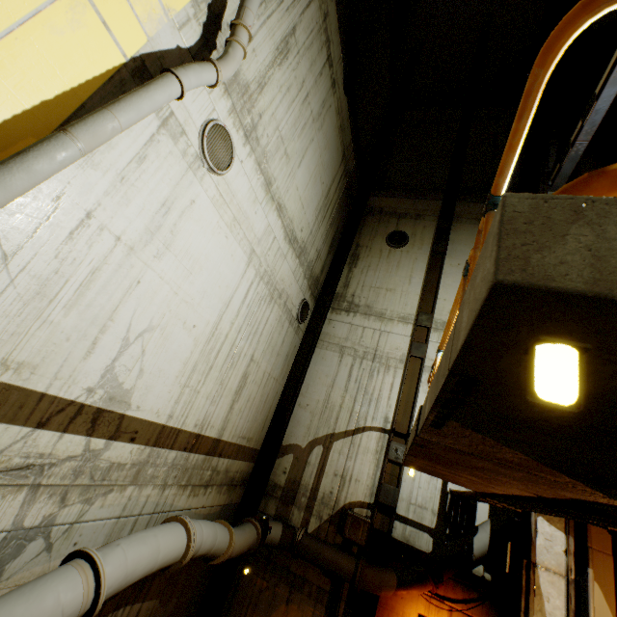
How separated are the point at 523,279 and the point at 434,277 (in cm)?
1078

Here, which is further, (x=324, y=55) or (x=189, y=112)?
(x=324, y=55)

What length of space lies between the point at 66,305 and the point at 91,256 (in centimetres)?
61

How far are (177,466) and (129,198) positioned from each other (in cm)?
469

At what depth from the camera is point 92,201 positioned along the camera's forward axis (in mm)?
3482

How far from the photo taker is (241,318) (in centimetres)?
674

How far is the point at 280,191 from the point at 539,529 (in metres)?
8.03

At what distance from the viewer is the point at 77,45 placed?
10.1ft

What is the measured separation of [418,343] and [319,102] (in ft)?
24.0

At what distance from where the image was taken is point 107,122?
2951mm

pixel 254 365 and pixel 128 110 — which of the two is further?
pixel 254 365

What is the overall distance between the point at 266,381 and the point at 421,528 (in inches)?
204

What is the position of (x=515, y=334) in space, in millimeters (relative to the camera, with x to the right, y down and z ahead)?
(436, 54, 651)

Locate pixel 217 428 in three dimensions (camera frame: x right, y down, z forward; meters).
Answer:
(-1.98, 2.60, 6.69)

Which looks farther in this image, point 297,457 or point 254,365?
point 297,457

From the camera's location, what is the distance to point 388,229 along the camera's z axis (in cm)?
1203

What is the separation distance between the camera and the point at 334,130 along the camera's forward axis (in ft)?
31.2

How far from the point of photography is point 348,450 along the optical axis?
338 inches

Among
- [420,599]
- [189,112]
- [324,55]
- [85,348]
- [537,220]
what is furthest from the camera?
[324,55]

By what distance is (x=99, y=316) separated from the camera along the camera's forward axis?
3818 millimetres

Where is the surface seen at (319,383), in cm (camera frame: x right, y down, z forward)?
(35, 235, 970)

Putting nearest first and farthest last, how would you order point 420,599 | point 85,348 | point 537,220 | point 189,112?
point 537,220 → point 85,348 → point 189,112 → point 420,599

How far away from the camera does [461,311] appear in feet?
3.07
